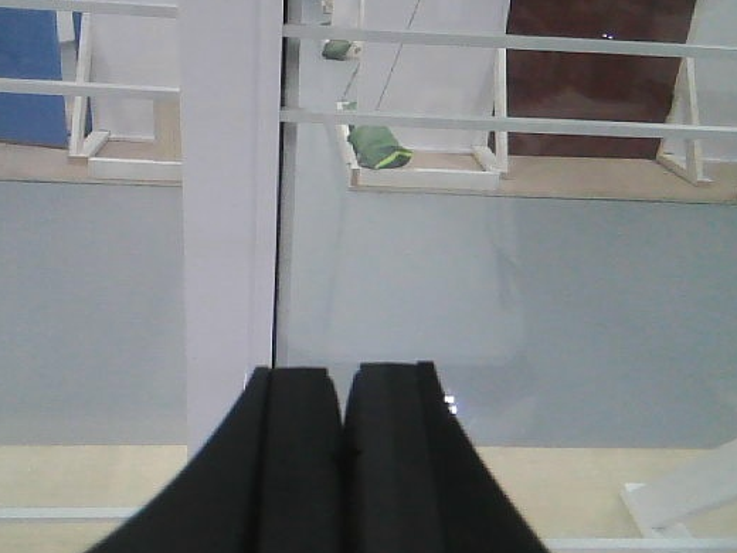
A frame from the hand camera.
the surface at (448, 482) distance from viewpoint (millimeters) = 86
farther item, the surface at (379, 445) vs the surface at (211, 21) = surface at (211, 21)
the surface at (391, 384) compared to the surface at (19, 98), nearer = surface at (391, 384)
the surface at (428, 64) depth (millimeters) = 514
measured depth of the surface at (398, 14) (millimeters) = 493
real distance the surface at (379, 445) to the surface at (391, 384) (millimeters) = 14
